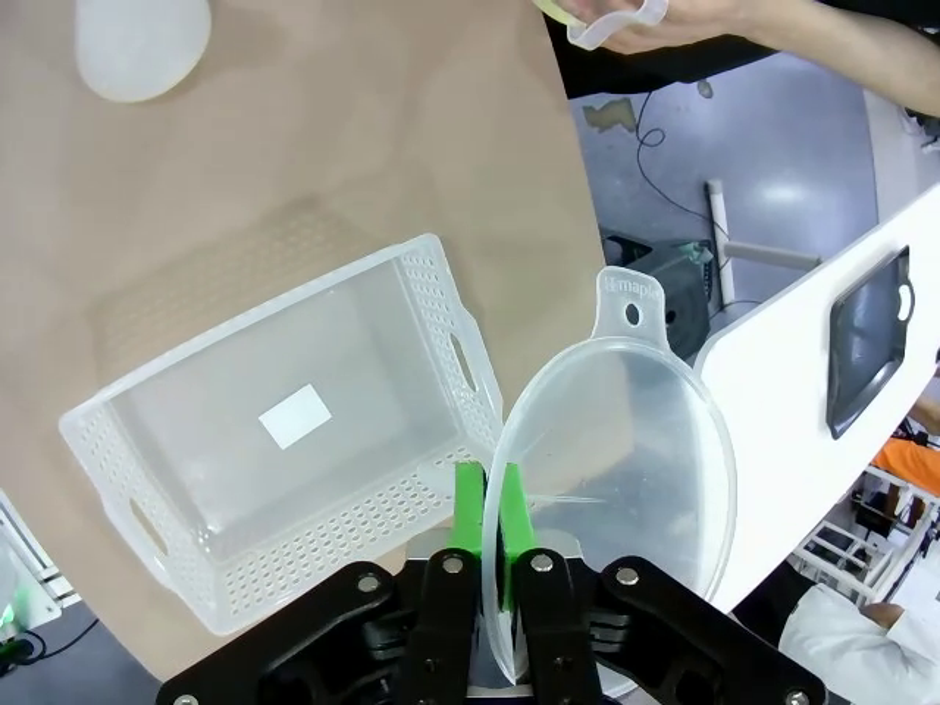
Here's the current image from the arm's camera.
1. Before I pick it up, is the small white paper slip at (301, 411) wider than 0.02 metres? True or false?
True
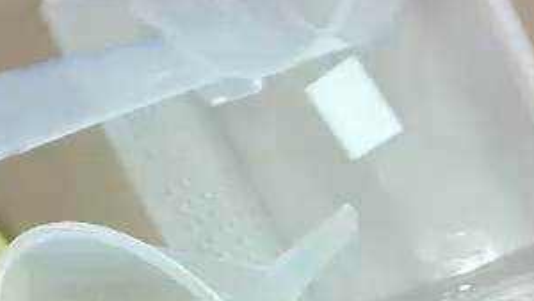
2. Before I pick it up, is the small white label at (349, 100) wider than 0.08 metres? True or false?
False
